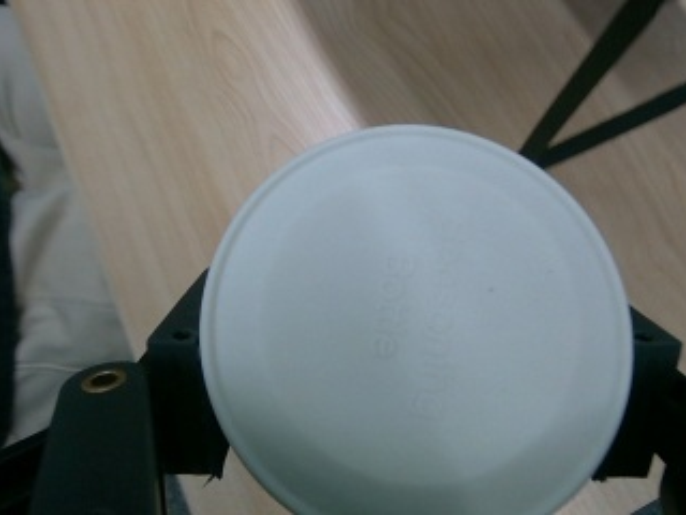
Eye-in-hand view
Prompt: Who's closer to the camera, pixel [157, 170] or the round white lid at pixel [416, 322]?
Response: round white lid at pixel [416, 322]

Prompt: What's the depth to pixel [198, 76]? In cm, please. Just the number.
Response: 36.5

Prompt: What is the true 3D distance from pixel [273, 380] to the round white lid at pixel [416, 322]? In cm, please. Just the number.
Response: 2.4

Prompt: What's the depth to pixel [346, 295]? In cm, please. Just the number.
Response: 7.5

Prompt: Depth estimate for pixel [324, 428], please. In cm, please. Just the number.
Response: 6.9

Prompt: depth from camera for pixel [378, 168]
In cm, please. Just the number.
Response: 8.2

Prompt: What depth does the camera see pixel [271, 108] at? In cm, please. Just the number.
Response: 35.8

